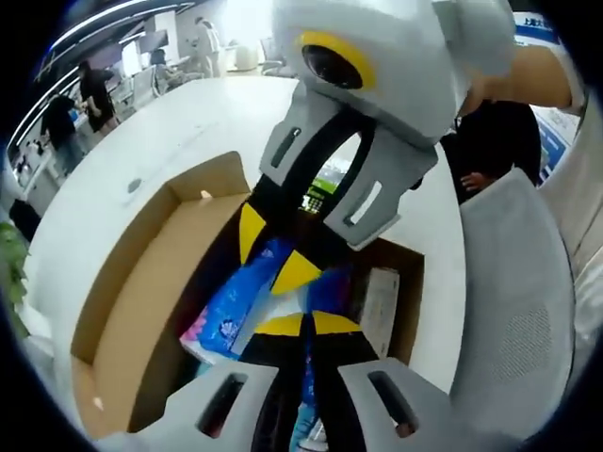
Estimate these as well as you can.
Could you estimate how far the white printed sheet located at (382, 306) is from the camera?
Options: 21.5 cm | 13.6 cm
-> 13.6 cm
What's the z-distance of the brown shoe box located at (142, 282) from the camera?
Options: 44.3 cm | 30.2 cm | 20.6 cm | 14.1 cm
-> 14.1 cm
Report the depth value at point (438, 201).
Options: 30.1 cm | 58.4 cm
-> 30.1 cm
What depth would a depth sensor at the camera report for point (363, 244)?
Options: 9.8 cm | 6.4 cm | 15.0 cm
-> 9.8 cm
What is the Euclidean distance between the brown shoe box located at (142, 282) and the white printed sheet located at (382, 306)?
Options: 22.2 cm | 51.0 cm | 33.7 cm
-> 22.2 cm
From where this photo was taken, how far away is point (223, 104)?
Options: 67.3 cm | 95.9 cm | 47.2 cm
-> 47.2 cm
